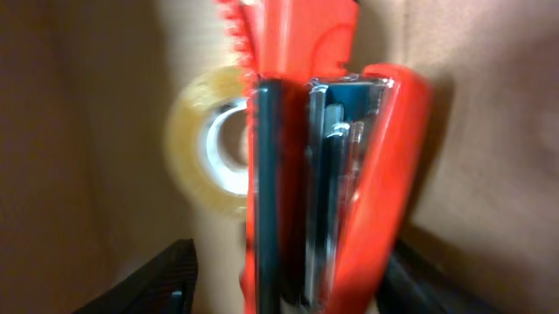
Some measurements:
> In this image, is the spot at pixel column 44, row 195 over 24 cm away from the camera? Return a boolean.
false
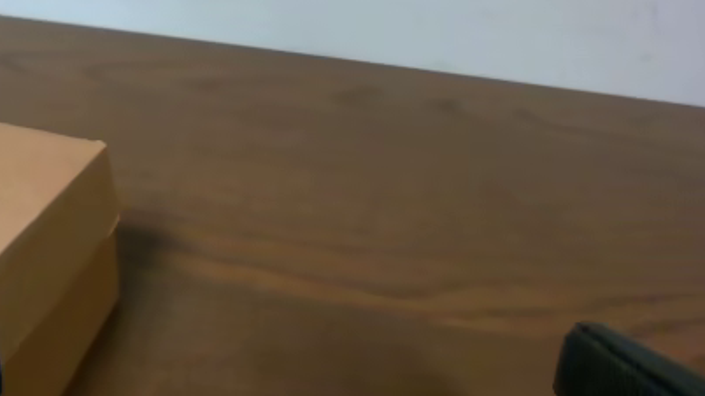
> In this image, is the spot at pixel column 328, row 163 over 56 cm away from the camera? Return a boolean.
false
